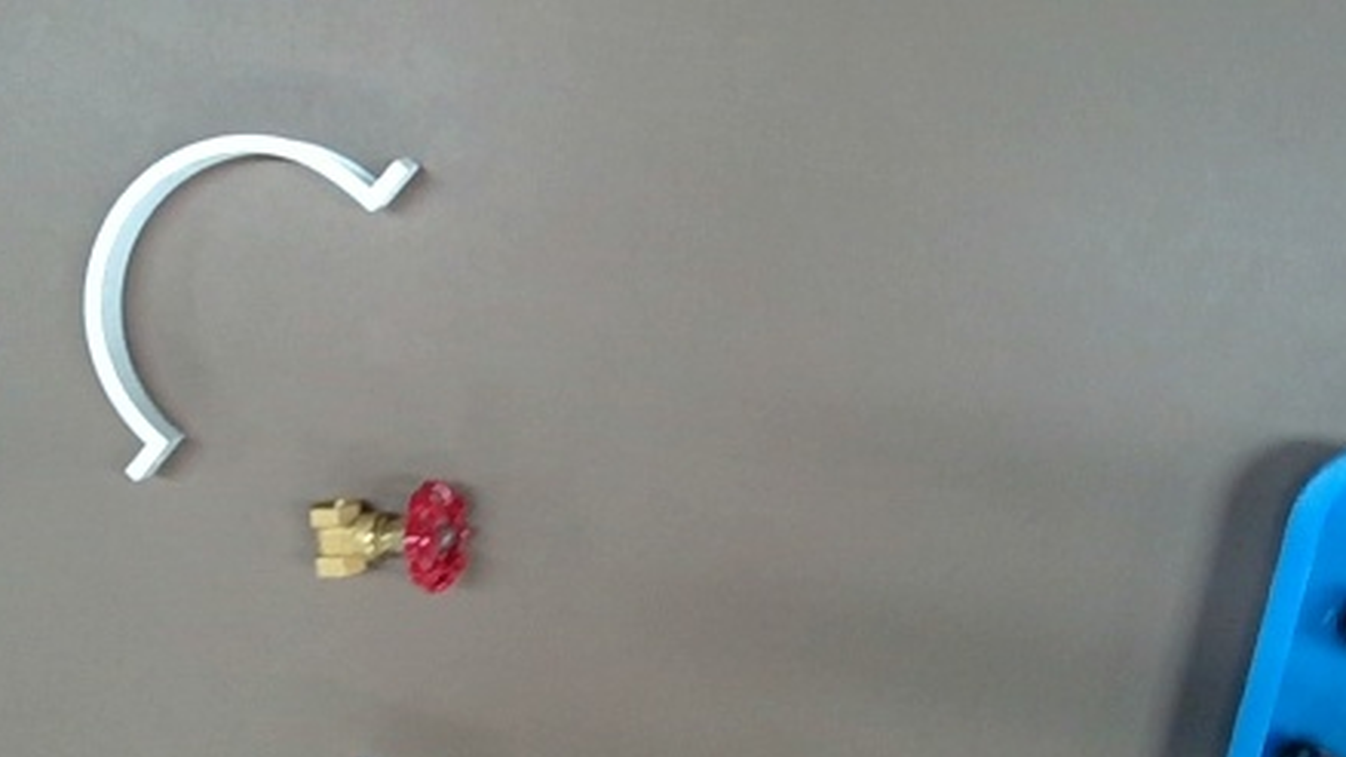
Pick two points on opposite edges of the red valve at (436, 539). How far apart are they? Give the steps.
Physical size ≈ 4.9 cm
Edges: (431, 589), (442, 482)
Apparent size = √((442 − 431)² + (589 − 482)²) = 108 px
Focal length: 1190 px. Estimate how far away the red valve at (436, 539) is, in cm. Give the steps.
Distance from the camera = focal length × physical size ÷ apparent size = 1190 × 4.9 ÷ 108 = 54.0 cm
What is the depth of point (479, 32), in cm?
54.4
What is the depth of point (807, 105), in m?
0.54
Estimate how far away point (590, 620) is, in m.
0.59
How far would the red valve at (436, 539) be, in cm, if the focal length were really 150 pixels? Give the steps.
Distance from the camera = focal length × physical size ÷ apparent size = 150 × 4.9 ÷ 108 = 6.8 cm
